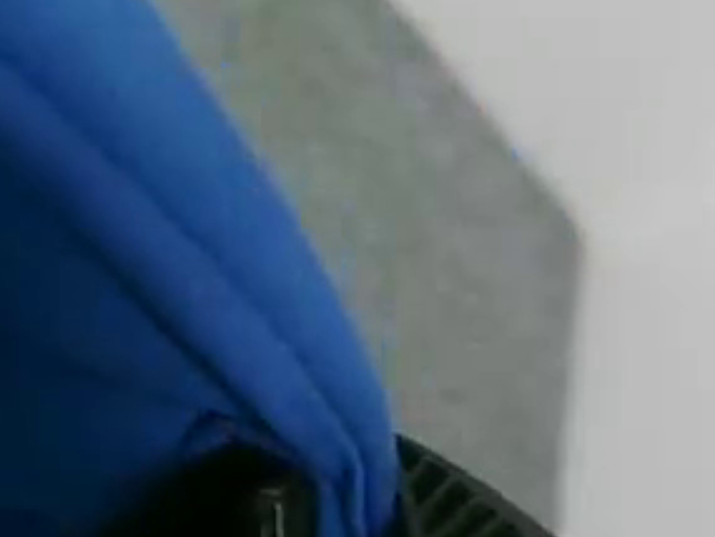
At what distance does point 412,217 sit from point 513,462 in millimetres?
135

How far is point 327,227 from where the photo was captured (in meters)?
0.483

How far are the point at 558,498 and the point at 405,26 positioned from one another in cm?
25.8

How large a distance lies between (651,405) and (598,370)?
39 millimetres

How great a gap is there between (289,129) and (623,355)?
27.0 cm

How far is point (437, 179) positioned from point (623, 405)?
0.576 feet

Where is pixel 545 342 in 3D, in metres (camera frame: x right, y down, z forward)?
(0.103, 0.040, 0.614)

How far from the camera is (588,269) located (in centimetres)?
67.7

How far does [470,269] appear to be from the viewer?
1.865 ft

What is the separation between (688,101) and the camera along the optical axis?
25.12 inches

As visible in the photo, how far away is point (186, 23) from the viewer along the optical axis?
1.441 feet

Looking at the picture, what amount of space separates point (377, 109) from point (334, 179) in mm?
57

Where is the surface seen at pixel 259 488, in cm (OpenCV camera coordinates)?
(-1.0, 2.3, 11.8)

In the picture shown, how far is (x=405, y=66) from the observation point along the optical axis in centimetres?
55.8

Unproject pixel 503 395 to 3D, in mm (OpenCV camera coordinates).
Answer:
(73, 64, 570)

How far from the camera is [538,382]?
60.1cm

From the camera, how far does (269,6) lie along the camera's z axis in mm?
483

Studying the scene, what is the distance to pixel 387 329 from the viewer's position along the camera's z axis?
50.2 centimetres
